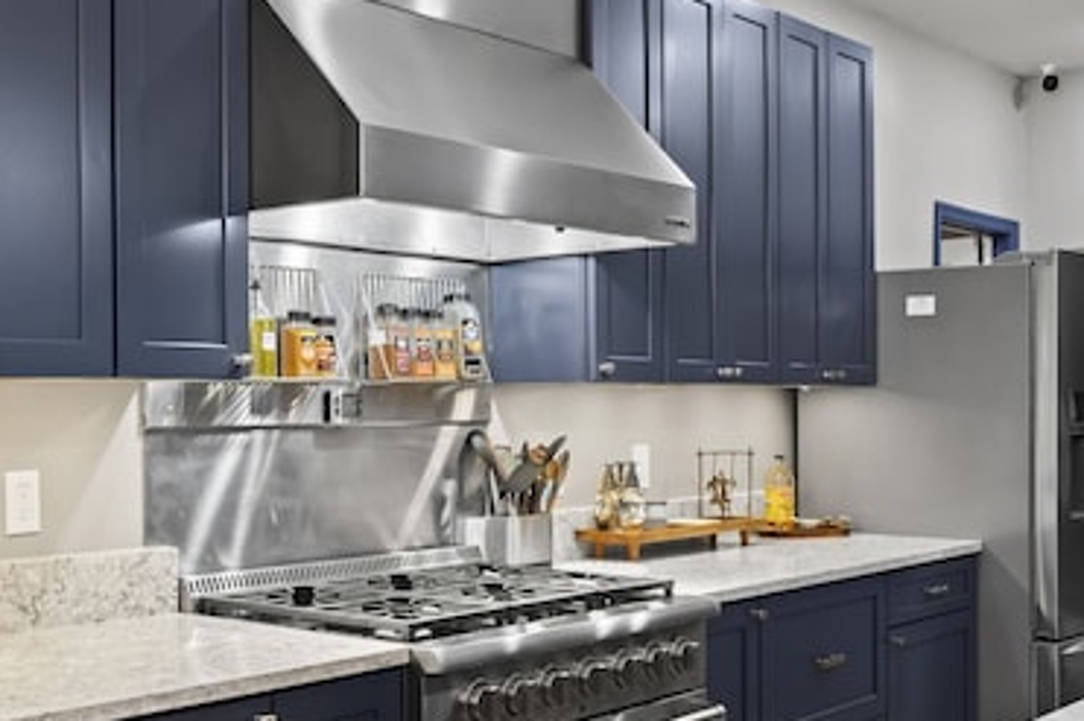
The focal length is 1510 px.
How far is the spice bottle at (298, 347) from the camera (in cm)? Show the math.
Endpoints: (296, 310), (298, 378)
Actual span ≈ 14.4 cm
Apparent span = √((298 − 296)² + (378 − 310)²) = 68 px
Distance from the camera = focal length × actual span ÷ apparent span = 1510 × 14.4 ÷ 68 = 319.8 cm
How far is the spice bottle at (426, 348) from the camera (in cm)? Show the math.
Endpoints: (425, 310), (425, 378)
Actual span ≈ 16.0 cm
Apparent span = 378 − 310 = 68 px
Distance from the camera = focal length × actual span ÷ apparent span = 1510 × 16.0 ÷ 68 = 355.3 cm
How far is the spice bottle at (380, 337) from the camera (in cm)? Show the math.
Endpoints: (382, 303), (382, 381)
Actual span ≈ 17.8 cm
Apparent span = 381 − 303 = 78 px
Distance from the camera = focal length × actual span ÷ apparent span = 1510 × 17.8 ÷ 78 = 344.6 cm
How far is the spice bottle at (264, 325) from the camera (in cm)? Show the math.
Endpoints: (262, 277), (262, 378)
Actual span ≈ 21.3 cm
Apparent span = 378 − 277 = 101 px
Distance from the camera = focal length × actual span ÷ apparent span = 1510 × 21.3 ÷ 101 = 318.4 cm
